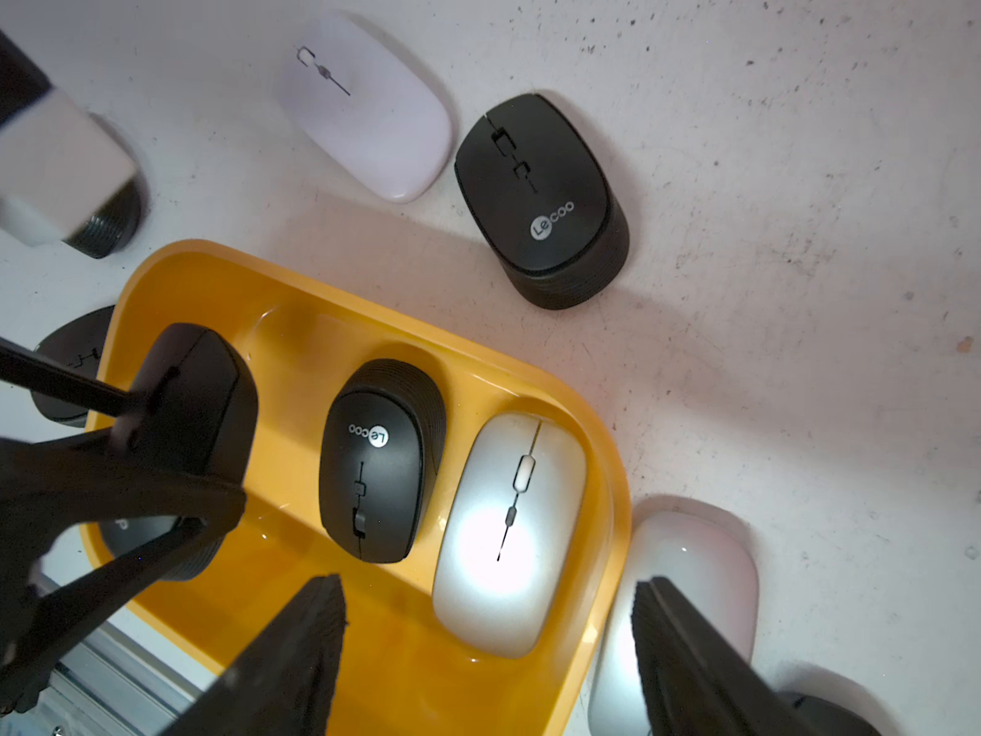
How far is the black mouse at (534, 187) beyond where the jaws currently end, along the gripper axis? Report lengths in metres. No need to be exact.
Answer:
0.13 m
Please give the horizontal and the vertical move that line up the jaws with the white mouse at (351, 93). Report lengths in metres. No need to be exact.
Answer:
Left 0.09 m / up 0.11 m
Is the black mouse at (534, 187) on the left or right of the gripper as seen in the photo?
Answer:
Right
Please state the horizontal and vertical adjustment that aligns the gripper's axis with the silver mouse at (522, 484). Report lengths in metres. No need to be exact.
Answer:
Right 0.01 m / down 0.04 m
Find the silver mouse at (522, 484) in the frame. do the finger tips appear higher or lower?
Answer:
Lower
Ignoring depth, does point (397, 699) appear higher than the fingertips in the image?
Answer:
No
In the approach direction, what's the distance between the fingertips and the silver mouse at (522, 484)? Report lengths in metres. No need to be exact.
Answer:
0.08 m
